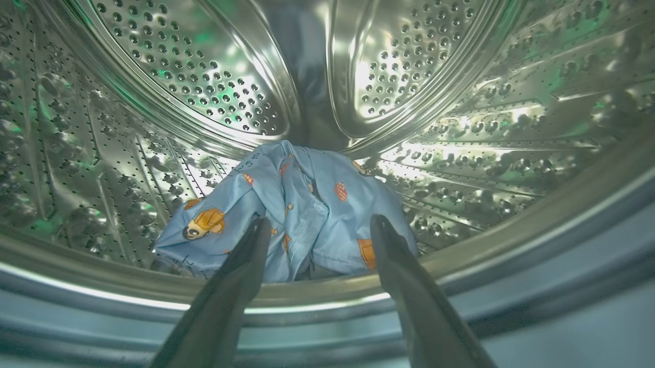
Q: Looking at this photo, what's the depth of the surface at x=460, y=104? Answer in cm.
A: about 30.2 centimetres
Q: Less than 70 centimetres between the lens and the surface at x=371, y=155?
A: yep
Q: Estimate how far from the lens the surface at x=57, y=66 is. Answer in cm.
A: about 23.9 centimetres
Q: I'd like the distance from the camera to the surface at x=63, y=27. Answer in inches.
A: about 9.6 inches
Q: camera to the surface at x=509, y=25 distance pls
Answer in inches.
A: about 10.1 inches
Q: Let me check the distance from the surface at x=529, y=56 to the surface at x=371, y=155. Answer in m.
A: about 0.210 metres
